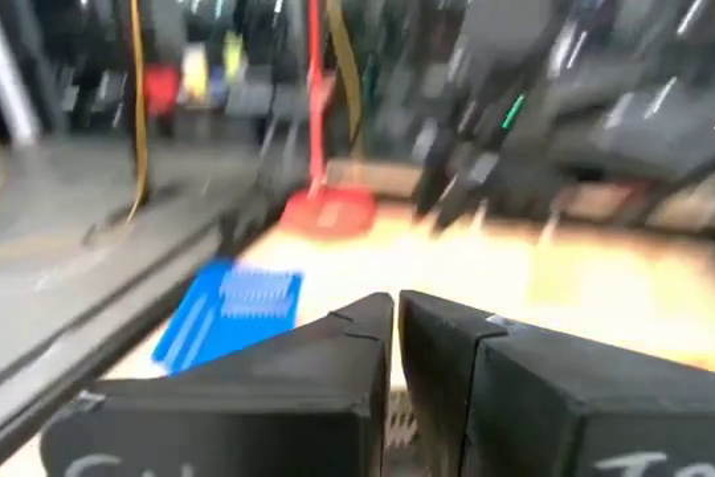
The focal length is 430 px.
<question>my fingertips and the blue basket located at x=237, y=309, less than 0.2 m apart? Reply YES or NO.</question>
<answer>NO</answer>
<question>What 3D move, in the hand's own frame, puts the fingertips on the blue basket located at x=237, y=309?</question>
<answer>left 0.125 m, down 0.153 m, forward 0.281 m</answer>
